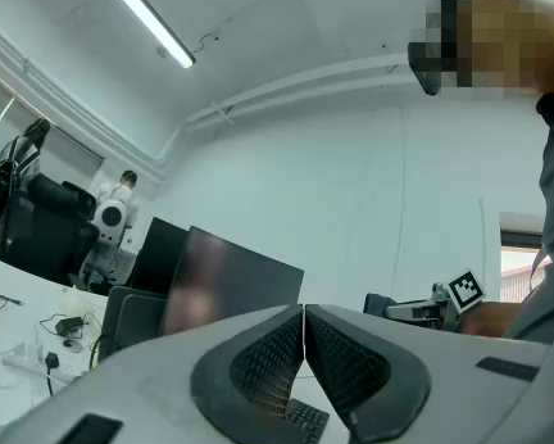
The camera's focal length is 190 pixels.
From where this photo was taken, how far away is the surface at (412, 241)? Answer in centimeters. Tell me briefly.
From the viewpoint of this photo, the surface at (412, 241) is 97.1cm away.
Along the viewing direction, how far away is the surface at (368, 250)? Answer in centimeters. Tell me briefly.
The surface at (368, 250) is at a depth of 110.9cm.
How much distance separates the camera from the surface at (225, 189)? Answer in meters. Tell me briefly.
The z-distance from the camera to the surface at (225, 189) is 2.113m.
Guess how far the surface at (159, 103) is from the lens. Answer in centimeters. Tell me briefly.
The surface at (159, 103) is at a depth of 246.6cm.
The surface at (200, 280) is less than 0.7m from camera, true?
Yes.
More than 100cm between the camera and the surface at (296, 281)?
No.
